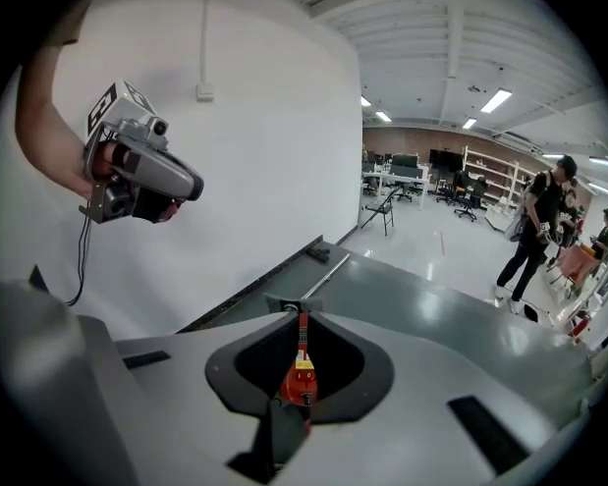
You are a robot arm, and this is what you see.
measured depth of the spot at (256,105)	0.69 metres
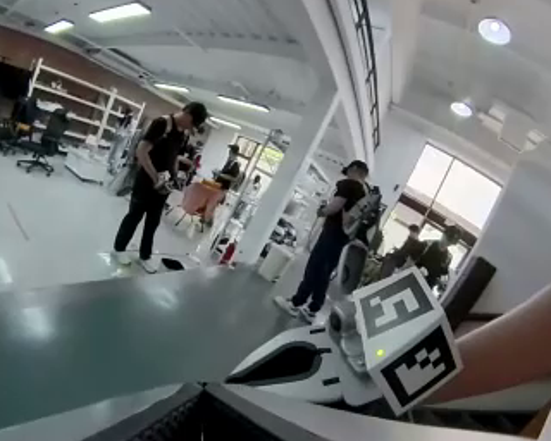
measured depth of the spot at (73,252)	1.96 metres
